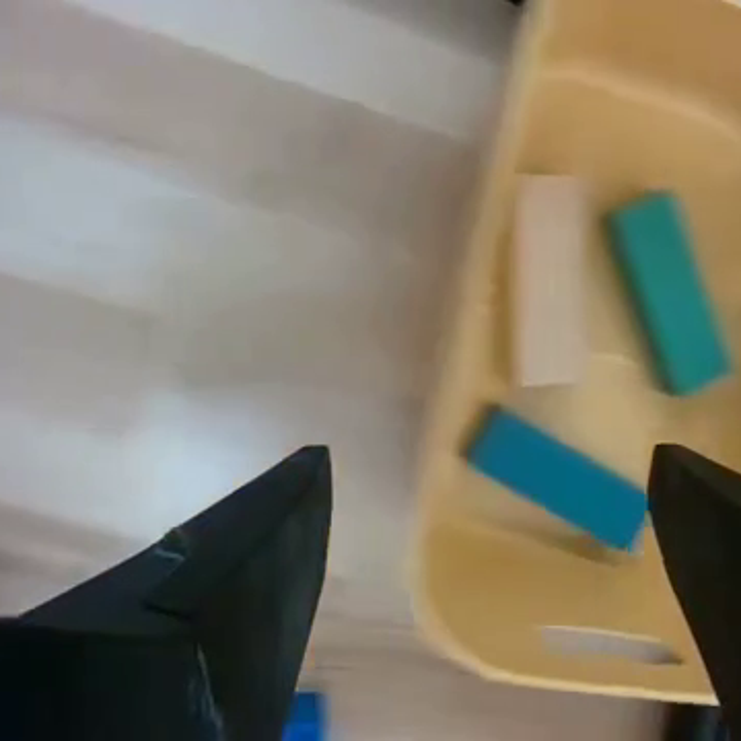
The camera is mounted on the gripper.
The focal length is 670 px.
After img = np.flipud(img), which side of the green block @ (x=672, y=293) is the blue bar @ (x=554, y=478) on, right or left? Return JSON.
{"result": "left"}
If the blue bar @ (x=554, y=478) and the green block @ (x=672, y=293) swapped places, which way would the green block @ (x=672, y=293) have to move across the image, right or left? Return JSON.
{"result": "left"}
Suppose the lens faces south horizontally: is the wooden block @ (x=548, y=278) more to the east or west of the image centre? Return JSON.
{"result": "west"}
